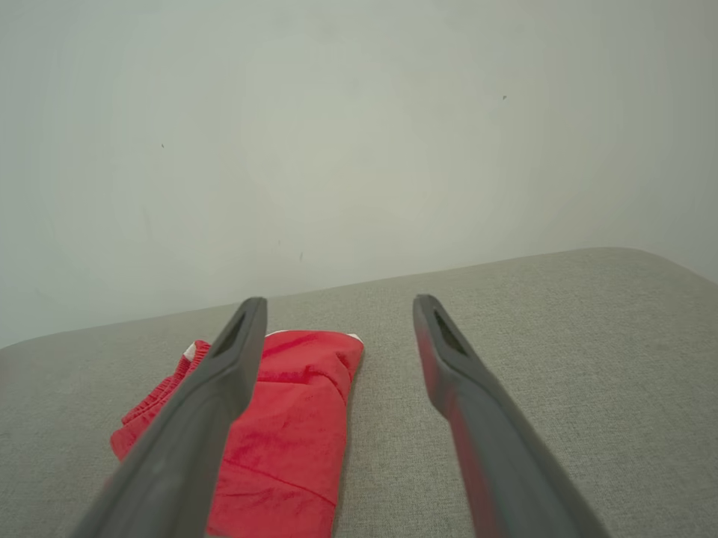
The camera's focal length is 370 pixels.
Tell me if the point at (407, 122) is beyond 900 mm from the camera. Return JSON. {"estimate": false}
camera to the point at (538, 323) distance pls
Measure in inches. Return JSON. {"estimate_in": 13.3}
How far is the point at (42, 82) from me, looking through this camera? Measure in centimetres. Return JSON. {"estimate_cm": 62.1}
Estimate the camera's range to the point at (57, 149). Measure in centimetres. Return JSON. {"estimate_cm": 65.4}
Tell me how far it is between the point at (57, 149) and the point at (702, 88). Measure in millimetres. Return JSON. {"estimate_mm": 1081}
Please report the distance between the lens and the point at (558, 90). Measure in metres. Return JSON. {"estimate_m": 0.580}
